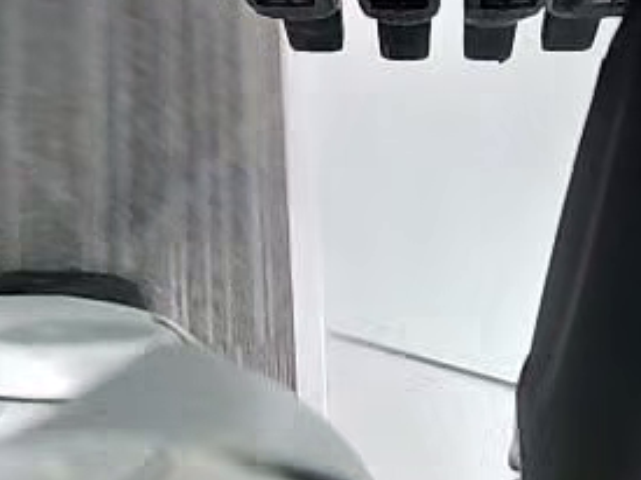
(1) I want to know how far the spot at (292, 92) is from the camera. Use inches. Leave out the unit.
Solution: 26.6
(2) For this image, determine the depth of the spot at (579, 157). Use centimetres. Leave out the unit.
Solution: 5.8
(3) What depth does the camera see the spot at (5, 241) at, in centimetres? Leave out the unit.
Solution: 61.9
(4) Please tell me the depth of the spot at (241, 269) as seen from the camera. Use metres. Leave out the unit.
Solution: 0.664
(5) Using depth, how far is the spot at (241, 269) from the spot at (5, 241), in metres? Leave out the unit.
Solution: 0.189
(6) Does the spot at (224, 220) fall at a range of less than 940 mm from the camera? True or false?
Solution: True.
